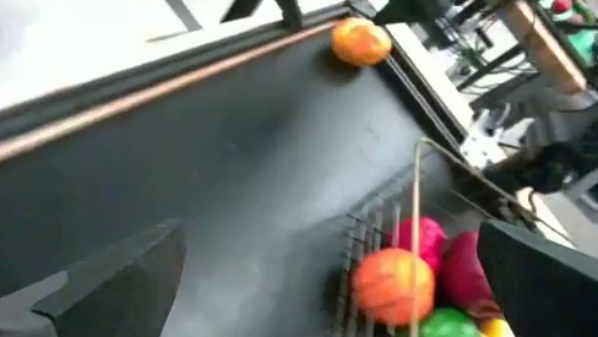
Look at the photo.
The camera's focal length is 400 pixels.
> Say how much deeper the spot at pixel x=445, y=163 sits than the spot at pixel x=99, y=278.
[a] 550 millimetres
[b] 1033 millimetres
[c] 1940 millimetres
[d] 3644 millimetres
[a]
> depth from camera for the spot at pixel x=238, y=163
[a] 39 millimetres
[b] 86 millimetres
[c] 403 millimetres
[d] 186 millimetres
[c]
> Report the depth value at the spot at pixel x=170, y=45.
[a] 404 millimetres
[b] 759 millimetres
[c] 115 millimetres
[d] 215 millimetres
[a]
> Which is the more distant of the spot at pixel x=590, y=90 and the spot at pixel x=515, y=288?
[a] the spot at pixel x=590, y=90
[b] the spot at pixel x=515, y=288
[a]
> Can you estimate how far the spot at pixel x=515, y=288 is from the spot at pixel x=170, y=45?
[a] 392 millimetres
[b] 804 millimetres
[a]
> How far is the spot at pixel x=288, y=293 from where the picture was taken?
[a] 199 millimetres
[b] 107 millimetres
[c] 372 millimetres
[c]
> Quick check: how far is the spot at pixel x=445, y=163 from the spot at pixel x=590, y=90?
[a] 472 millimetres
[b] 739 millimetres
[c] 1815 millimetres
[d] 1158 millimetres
[d]
